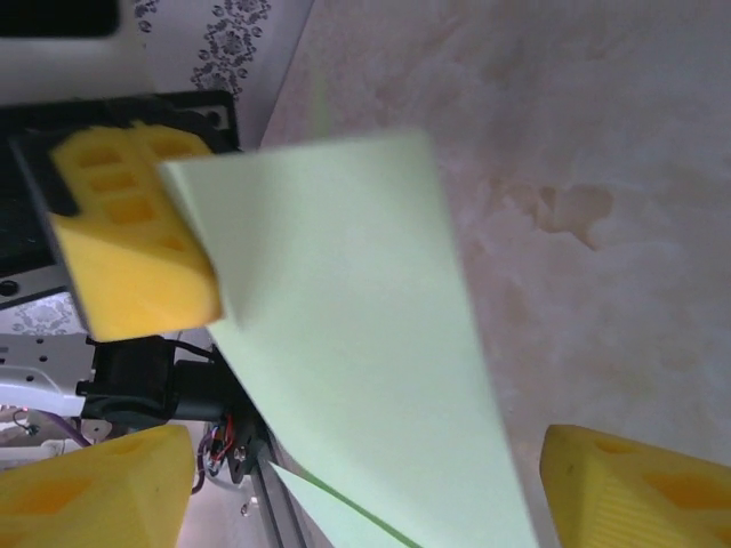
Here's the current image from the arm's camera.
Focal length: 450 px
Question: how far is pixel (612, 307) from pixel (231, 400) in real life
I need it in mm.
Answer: My estimate is 386 millimeters.

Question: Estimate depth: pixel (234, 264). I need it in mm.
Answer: Estimated at 102 millimeters.

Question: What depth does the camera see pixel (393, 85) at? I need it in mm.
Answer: Estimated at 366 millimeters.

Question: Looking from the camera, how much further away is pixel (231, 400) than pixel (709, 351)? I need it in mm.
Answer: Pixel (231, 400) is farther by 311 millimeters.

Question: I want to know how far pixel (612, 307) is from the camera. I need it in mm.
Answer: Its depth is about 182 millimeters.

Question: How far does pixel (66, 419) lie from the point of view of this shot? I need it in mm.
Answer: It's roughly 406 millimeters from the lens.

